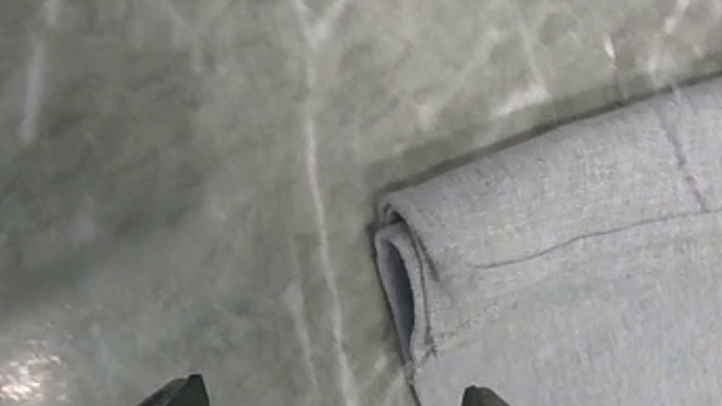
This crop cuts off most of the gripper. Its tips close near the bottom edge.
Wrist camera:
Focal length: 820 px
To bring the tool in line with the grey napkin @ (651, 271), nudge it right.
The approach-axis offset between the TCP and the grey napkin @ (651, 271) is 13 centimeters.
